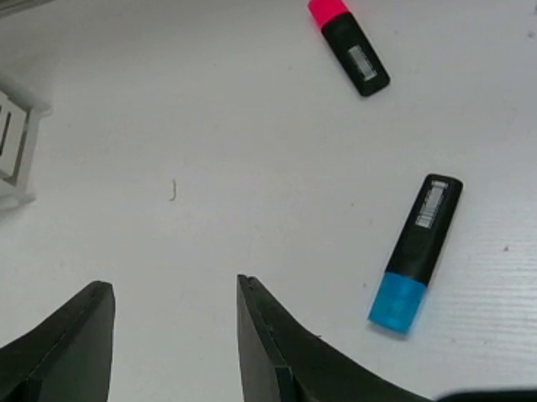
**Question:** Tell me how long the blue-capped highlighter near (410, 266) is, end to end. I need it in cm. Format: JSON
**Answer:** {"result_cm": 10.4}

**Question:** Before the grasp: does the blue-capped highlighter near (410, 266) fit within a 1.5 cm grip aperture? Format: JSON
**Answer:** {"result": false}

